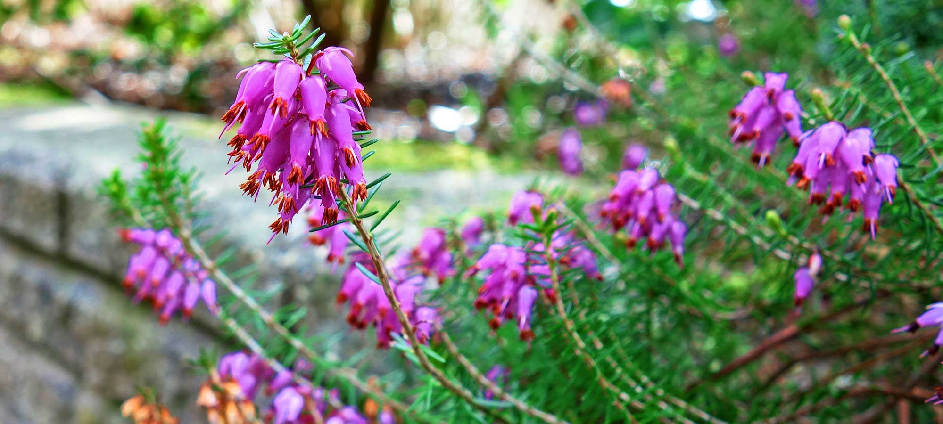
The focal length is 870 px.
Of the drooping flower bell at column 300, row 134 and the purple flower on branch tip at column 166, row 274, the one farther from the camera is the purple flower on branch tip.
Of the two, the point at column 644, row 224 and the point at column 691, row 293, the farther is the point at column 691, row 293.
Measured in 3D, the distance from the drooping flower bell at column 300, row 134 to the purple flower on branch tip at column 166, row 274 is 8.3 centimetres.
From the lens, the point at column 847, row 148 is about 13.6 centimetres away.
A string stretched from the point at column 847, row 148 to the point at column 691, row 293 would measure 6.2 centimetres.
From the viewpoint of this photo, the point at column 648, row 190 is 16.4 centimetres away.
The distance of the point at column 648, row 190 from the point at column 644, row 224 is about 0.6 centimetres.
